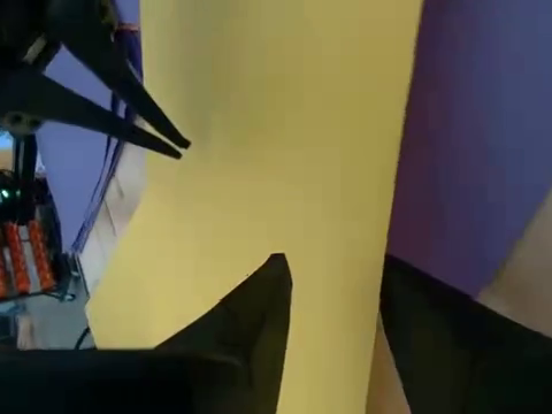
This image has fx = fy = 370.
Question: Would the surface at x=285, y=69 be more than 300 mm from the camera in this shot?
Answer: Nope

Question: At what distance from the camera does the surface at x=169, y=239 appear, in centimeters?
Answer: It's about 26.8 cm away.

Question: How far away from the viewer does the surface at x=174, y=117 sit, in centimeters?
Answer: It's about 25.1 cm away.

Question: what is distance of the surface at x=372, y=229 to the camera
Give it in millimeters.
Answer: I'd say 138 mm.

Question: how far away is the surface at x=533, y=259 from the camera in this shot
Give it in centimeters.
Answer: Its depth is about 9.8 cm.

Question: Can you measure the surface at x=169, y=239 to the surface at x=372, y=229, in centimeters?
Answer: The distance is about 17.1 cm.

